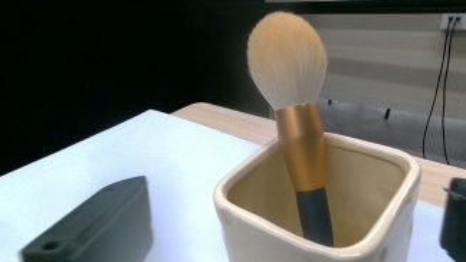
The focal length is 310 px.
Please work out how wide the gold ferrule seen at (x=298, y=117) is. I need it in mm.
About 23 mm
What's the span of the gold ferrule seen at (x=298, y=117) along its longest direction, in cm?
About 4.5 cm
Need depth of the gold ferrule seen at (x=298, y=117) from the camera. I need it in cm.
About 16.0 cm
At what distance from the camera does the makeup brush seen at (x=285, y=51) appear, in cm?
About 15.2 cm
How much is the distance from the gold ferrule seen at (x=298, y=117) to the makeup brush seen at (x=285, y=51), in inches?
About 1.3 in
